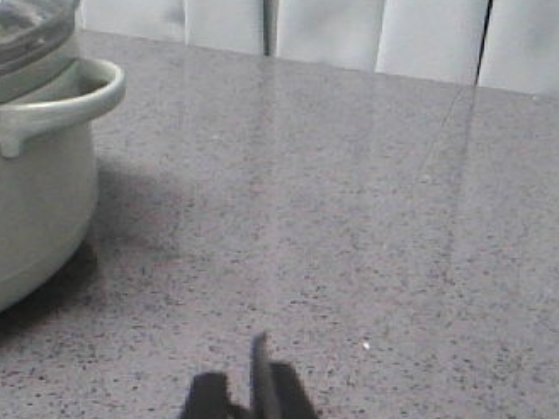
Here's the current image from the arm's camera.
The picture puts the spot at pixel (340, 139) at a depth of 65 centimetres.
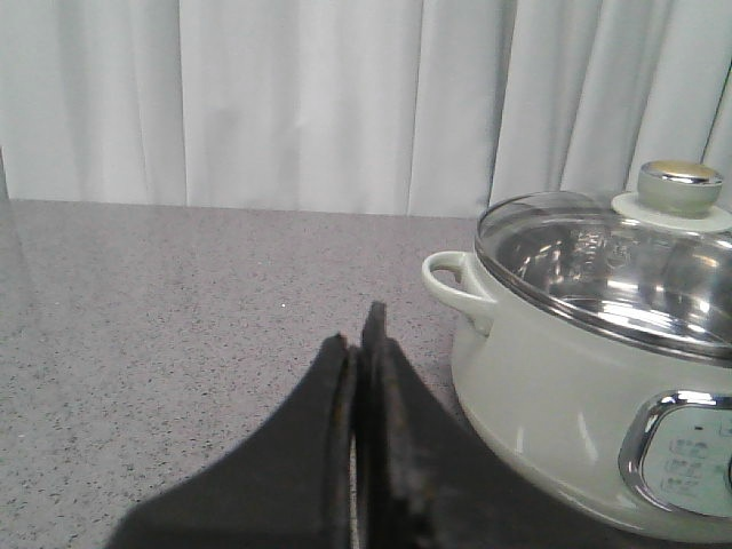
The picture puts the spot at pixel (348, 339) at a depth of 51 centimetres.
